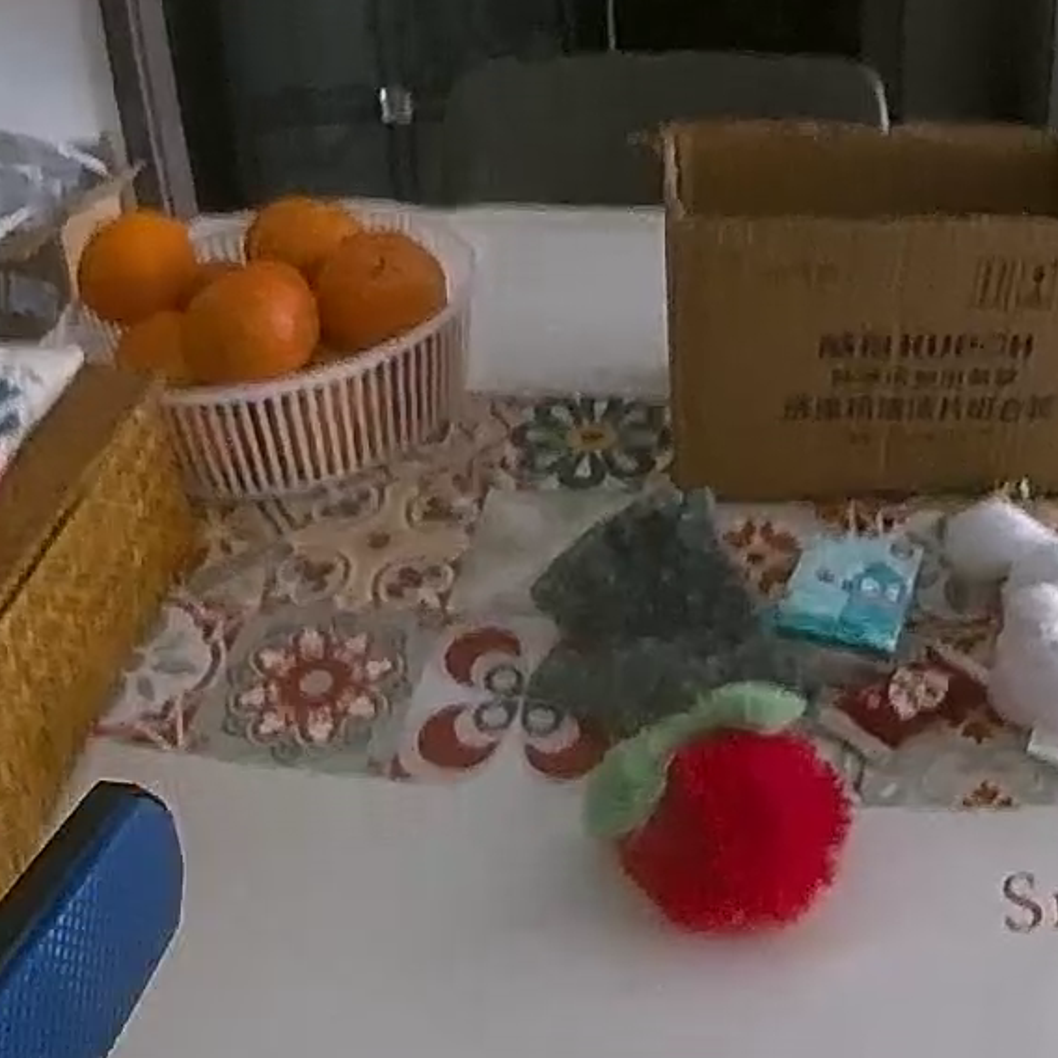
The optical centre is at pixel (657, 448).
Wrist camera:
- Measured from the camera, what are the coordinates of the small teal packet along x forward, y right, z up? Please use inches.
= (18.6, 3.3, -2.1)
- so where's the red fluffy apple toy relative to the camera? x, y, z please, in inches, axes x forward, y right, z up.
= (13.7, 1.0, -4.5)
